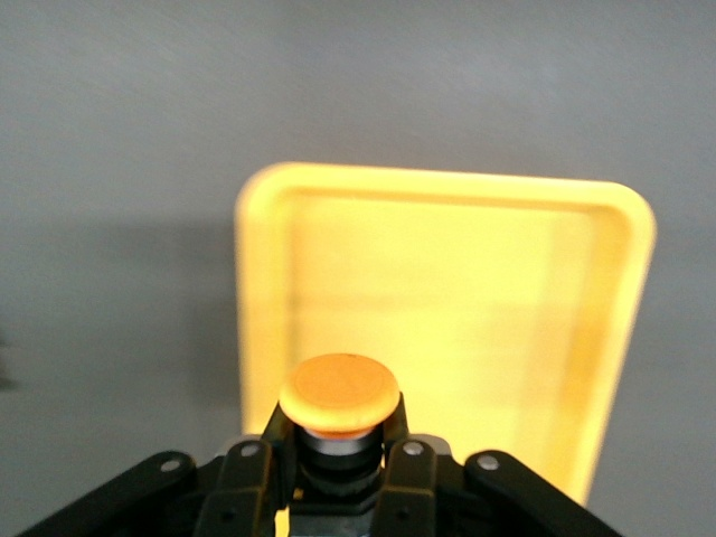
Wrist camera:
pixel of the yellow button:
(x=339, y=394)
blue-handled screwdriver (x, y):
No blue-handled screwdriver in view.
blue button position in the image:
Blue button not found.
